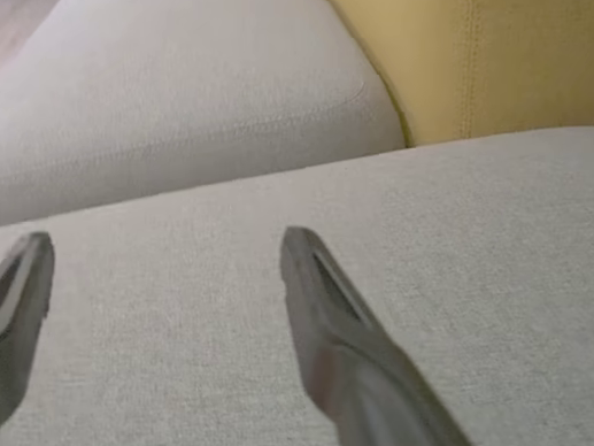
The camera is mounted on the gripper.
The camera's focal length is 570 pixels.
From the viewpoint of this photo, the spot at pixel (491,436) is 26.1cm away.
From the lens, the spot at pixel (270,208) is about 41.3cm away.
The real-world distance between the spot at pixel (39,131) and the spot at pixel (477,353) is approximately 53.8cm.
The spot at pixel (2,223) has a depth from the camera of 60.3cm.
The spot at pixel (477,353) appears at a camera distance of 29.5cm.
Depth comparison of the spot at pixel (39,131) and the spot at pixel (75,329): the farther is the spot at pixel (39,131).
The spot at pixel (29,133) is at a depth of 62.6cm.
